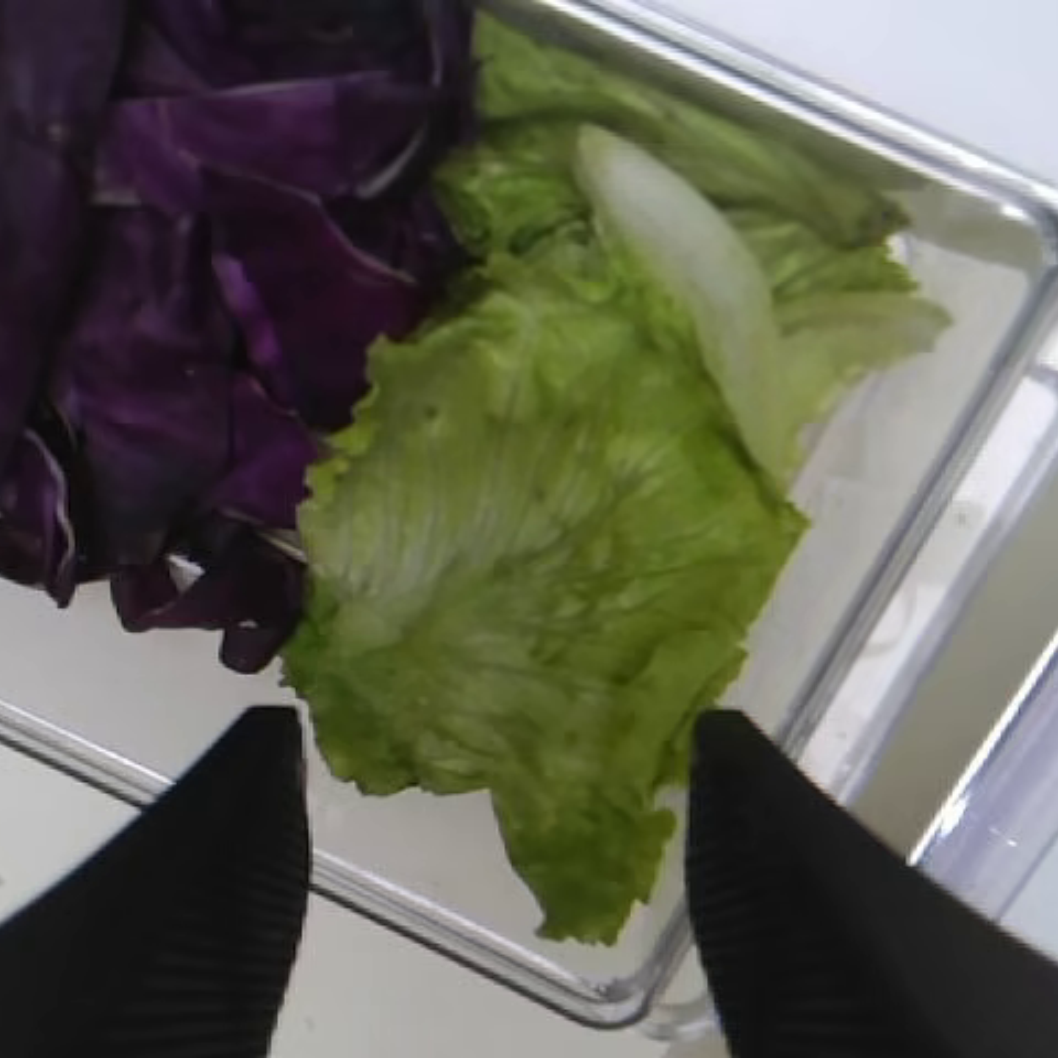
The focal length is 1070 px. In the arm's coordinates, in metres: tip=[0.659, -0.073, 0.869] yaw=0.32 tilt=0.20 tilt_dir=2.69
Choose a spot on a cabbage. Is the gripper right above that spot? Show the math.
Cabbage: pixel (78, 289)
Spot straight below the gripper: (549, 609)
Error right in the picture ≈ -0.079 m
Error up in the picture ≈ 0.050 m
Picture right, in the arm's axes = (cos(yaw), sin(yaw)) = (cos(0.32), sin(0.32)) = (0.949, 0.315)
Picture up, in the arm's axes = (-sin(yaw), cos(yaw)) = (-0.315, 0.949)
Move = error right × picture right + error up × picture up = -0.079 × (0.949, 0.315) + 0.050 × (-0.315, 0.949) = (-0.091, 0.023) m
New position = tip + move = (0.659, -0.073) + (-0.091, 0.023) = (0.568, -0.050) m
Distance to move = √((-0.091)² + 0.023²) = 0.094 m
Lined up (within 0.02 m)? 0.094 ≥ 0.02, so no
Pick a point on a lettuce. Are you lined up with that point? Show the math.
Lettuce: pixel (538, 532)
Spot straight below the gripper: (549, 609)
Error right in the picture ≈ -0.002 m
Error up in the picture ≈ 0.012 m
Picture right, in the arm's axes = (cos(yaw), sin(yaw)) = (cos(0.32), sin(0.32)) = (0.949, 0.315)
Picture up, in the arm's axes = (-sin(yaw), cos(yaw)) = (-0.315, 0.949)
Move = error right × picture right + error up × picture up = -0.002 × (0.949, 0.315) + 0.012 × (-0.315, 0.949) = (-0.006, 0.011) m
New position = tip + move = (0.659, -0.073) + (-0.006, 0.011) = (0.653, -0.062) m
Distance to move = √((-0.006)² + 0.011²) = 0.013 m
Lined up (within 0.02 m)? 0.013 < 0.02, so yes
